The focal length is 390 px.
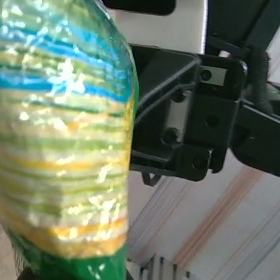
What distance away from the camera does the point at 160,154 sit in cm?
20.6

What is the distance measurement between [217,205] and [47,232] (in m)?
0.728

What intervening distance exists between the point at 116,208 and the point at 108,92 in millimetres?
20

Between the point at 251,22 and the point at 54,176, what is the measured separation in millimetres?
264

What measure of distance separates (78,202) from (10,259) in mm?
578

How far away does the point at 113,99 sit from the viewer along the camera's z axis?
0.067m

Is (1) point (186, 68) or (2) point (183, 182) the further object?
(2) point (183, 182)

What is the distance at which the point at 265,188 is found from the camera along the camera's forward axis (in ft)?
2.442

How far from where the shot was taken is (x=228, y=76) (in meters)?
0.221

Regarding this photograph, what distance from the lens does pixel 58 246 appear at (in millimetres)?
62

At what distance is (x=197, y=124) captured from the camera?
22.2 cm

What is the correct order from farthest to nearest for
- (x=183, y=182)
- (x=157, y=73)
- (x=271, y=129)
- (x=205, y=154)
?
(x=183, y=182) > (x=271, y=129) > (x=205, y=154) > (x=157, y=73)

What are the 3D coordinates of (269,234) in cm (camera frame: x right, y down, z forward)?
(23.6, 17.6, 77.5)

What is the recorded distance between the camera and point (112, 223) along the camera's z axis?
0.218 feet

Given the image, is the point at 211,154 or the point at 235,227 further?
the point at 235,227

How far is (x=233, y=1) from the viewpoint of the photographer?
0.928ft

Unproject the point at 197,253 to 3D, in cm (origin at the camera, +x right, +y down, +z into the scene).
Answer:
(11.1, 22.5, 80.1)

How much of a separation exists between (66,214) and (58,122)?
0.049 feet

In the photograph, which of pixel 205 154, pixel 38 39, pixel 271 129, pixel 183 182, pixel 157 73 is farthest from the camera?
pixel 183 182

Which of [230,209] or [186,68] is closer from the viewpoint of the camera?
[186,68]

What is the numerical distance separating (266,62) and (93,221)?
10.75 inches

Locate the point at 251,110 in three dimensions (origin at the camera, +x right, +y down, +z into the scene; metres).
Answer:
(0.080, -0.022, 0.305)

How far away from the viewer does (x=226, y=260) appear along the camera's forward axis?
31.53 inches
